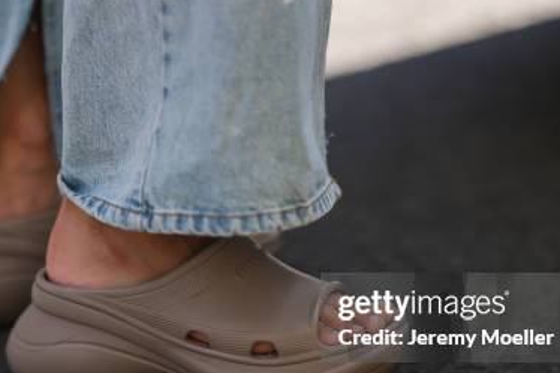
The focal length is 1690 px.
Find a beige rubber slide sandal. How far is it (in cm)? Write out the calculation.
Location: (192, 337)
Edges: (12, 334), (390, 364)
Apparent span = sqrt((390 - 12)^2 + (364 - 334)^2) = 379 px
Physical span: about 27.0 cm
Distance = focal length * physical span / apparent span = 1690 * 27.0 / 379 = 120.4 cm
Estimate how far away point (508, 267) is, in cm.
148.5
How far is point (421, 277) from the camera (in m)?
1.472
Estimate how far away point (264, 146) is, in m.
1.120
